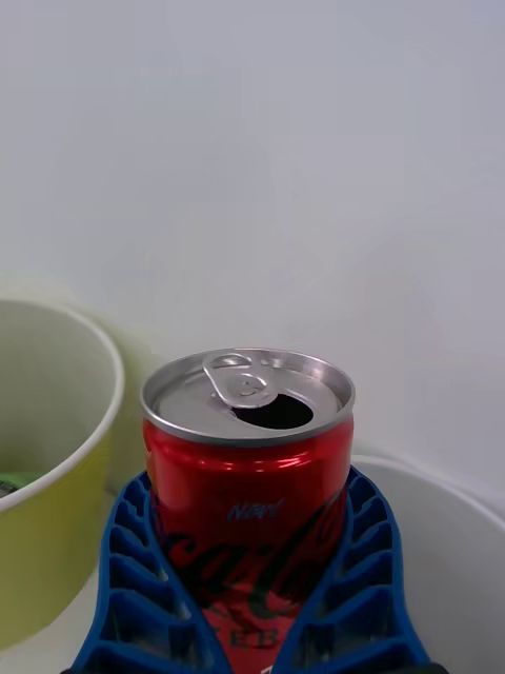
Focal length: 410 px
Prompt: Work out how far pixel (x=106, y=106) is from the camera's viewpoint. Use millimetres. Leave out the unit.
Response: 277

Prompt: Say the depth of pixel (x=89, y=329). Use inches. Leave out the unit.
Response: 13.3

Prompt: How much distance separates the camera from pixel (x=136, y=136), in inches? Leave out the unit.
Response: 10.9

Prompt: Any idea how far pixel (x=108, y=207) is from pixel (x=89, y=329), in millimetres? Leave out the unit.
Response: 99

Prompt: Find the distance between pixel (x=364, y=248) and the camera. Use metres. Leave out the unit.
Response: 0.253

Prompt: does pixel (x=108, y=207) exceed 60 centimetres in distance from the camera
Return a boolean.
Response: false

